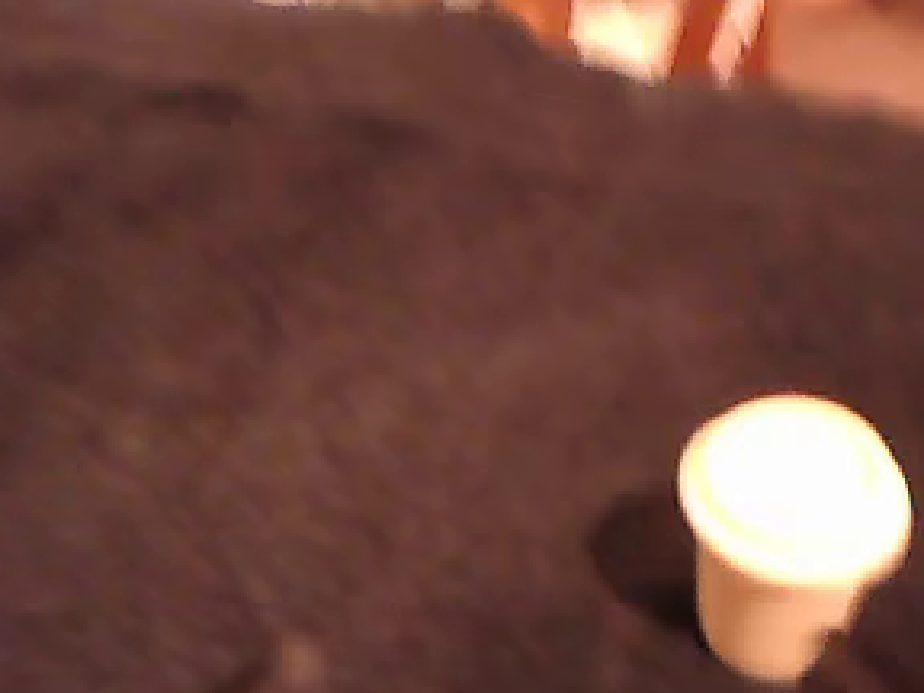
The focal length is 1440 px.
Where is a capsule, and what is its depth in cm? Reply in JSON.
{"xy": [794, 527], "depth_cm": 23.1}
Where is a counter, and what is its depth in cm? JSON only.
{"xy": [267, 316], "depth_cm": 32.6}
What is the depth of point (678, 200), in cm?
35.4
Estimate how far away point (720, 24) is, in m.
0.897
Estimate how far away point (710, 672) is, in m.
0.254
